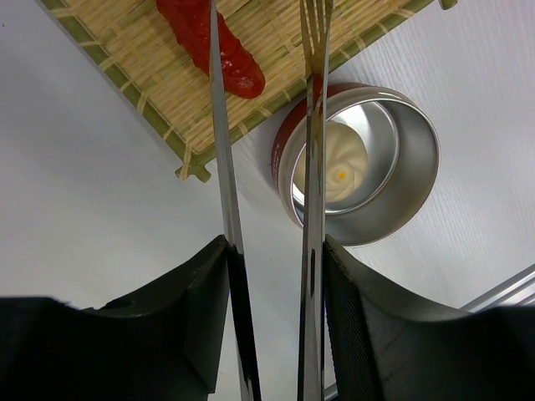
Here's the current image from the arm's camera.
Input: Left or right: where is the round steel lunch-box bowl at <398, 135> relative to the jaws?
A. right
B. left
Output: A
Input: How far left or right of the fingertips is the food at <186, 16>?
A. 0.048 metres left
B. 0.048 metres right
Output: A
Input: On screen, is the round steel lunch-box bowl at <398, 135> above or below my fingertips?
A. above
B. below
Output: A
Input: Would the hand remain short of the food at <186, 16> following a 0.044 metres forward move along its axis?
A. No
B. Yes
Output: B
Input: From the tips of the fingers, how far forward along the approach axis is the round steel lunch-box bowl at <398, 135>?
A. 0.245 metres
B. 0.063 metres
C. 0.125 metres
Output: C
